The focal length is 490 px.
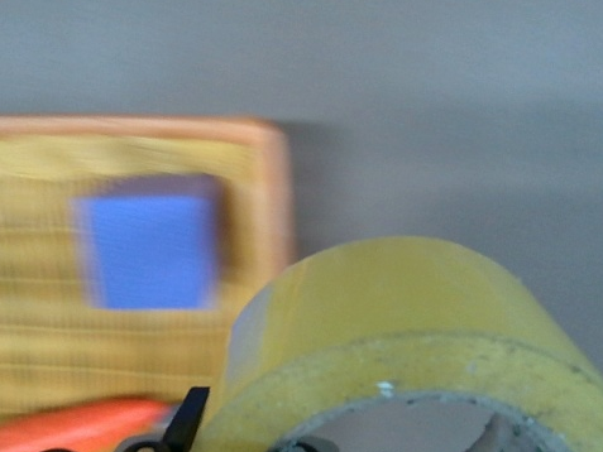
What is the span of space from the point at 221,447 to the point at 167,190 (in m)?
0.165

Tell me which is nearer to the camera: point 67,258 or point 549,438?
point 549,438

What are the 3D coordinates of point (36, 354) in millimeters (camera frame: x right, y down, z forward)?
(-184, 89, 322)

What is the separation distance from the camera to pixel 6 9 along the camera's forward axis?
27.3 cm

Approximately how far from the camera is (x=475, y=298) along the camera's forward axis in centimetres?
10.9

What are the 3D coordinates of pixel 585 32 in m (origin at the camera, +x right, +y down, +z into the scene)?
(0.154, -0.105, 0.281)

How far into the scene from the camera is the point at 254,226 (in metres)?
0.259

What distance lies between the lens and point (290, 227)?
0.304 metres

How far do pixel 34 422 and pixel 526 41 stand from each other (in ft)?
1.277

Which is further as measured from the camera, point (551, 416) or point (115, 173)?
point (115, 173)

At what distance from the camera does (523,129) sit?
11.55 inches

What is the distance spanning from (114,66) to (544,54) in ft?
0.795

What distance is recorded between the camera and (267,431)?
0.344 ft

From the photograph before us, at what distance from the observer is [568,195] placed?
0.996ft

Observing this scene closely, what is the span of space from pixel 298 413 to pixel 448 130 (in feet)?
0.752

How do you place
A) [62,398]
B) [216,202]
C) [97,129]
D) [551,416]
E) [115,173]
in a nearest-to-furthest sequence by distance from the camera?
[551,416], [97,129], [216,202], [115,173], [62,398]

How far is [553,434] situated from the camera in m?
0.102

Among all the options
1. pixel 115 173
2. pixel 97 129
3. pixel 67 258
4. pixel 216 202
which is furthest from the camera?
pixel 67 258

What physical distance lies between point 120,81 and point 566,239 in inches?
11.21

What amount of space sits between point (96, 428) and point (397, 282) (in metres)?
0.279

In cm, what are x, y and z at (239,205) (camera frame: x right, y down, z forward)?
(-3.4, -1.1, 26.3)

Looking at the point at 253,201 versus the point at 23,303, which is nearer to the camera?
the point at 253,201

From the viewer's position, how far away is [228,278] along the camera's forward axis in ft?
0.933
